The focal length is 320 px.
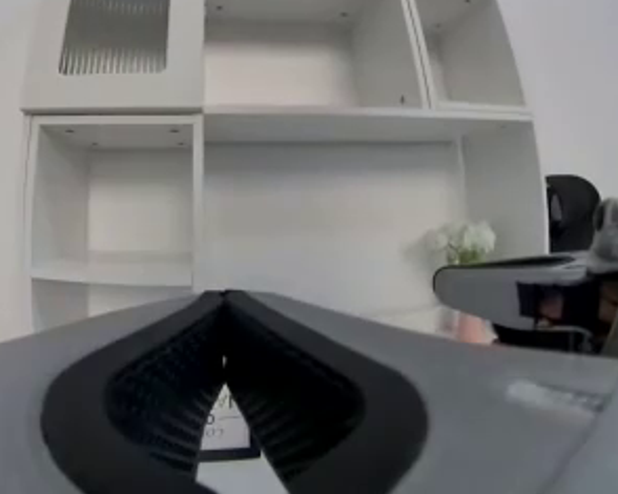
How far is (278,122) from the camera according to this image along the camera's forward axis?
0.510m

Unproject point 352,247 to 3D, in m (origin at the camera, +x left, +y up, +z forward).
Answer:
(-0.102, -0.001, 0.790)

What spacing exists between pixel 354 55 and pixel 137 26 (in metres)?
0.555

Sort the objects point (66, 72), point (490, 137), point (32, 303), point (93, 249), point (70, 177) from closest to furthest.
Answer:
point (66, 72) → point (32, 303) → point (70, 177) → point (93, 249) → point (490, 137)

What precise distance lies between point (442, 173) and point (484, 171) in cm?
10.8

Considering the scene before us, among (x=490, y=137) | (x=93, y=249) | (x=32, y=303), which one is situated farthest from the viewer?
(x=490, y=137)

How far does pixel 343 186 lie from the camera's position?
76.7cm

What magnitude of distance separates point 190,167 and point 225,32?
351mm

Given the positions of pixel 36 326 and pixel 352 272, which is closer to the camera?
pixel 36 326

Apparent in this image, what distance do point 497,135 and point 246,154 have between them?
610 mm

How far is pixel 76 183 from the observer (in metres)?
0.520

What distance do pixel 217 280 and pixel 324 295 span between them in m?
0.249

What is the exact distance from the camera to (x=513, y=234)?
74.6 centimetres

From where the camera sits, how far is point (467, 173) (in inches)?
33.48

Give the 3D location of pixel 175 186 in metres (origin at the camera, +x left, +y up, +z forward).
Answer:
(0.290, 0.124, 0.648)

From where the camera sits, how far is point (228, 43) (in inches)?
24.81

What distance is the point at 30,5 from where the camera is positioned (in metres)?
0.449

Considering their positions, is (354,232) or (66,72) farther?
(354,232)

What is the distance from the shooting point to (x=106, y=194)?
60.6cm

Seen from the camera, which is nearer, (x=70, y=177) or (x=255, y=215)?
(x=70, y=177)

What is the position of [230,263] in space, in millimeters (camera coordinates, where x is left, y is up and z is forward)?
(172, -42, 713)

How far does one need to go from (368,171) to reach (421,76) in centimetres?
28.6

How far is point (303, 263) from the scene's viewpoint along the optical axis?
761 millimetres
